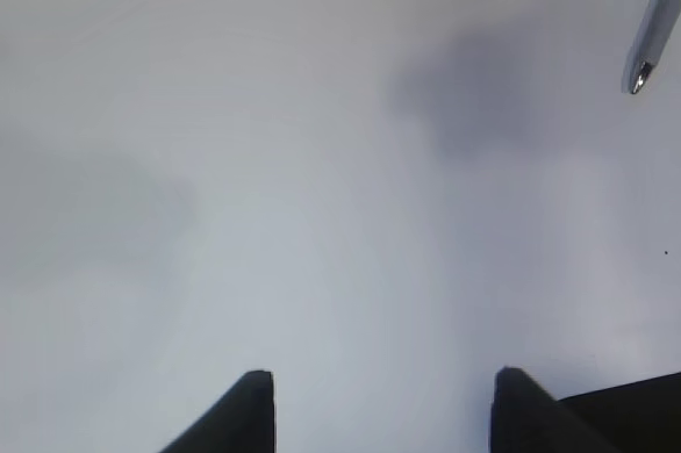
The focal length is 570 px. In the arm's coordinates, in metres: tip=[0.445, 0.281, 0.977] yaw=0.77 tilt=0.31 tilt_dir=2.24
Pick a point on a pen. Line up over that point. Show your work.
Pen: at (652, 35)
Spot straight below the gripper: (365, 294)
Gap right in the image: about 0.154 m
Gap up in the image: about 0.143 m
Image right, in the arm's axes = (cos(yaw), sin(yaw)) = (cos(0.77), sin(0.77)) = (0.718, 0.696)
Image up, in the arm's axes = (-sin(yaw), cos(yaw)) = (-0.696, 0.718)
Move = gap right * image right + gap up * image up = 0.154 * (0.718, 0.696) + 0.143 * (-0.696, 0.718) = (0.011, 0.210) m
Goal = tip + move = (0.445, 0.281) + (0.011, 0.210) = (0.456, 0.491) m
Distance to move = sqrt(0.011^2 + 0.210^2) = 0.210 m
Lined up to begin with (within 0.02 m)? 0.210 >= 0.02, so no
